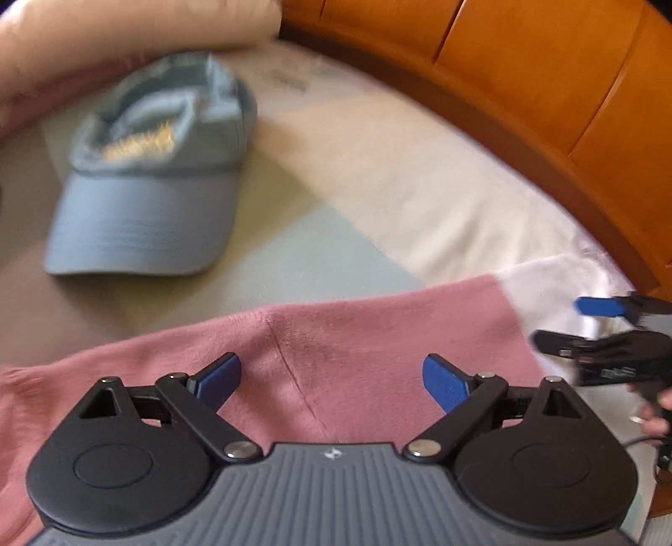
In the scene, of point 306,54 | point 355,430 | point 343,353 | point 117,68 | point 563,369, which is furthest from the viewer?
point 306,54

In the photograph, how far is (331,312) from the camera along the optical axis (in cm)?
18.0

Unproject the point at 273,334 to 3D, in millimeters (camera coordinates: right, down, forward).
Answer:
(-31, 27, 161)

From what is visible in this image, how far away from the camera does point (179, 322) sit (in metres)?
0.163

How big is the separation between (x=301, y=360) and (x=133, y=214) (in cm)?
13.2

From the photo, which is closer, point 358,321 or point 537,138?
point 358,321

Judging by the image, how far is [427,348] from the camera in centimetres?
18.6

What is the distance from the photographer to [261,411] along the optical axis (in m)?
0.142

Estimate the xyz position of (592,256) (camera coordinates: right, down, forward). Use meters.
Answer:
(0.347, -0.035, 0.309)

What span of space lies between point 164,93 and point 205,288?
0.177 metres

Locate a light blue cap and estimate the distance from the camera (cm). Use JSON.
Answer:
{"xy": [155, 177], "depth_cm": 17.2}

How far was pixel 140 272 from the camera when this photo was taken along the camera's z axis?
0.148 m

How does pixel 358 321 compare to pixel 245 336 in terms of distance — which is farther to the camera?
pixel 358 321

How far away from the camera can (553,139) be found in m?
0.339

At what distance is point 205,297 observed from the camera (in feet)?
0.577

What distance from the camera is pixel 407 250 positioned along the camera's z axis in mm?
236

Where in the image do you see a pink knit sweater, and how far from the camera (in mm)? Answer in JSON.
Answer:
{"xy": [357, 336], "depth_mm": 177}

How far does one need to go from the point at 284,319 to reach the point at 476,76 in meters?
0.462

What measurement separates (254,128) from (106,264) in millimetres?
207
